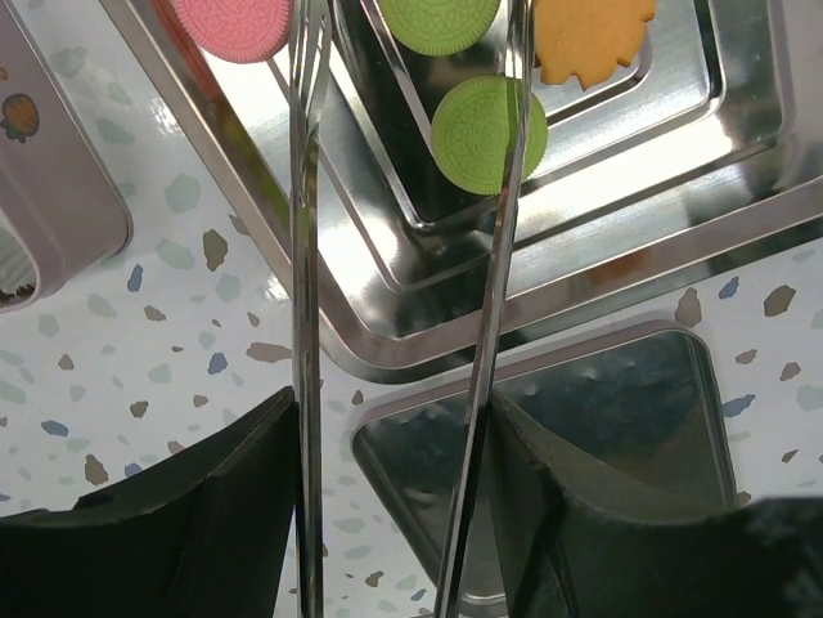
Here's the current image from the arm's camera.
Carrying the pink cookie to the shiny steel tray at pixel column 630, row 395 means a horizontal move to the right in the frame.
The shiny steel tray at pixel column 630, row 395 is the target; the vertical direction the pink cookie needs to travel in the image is down.
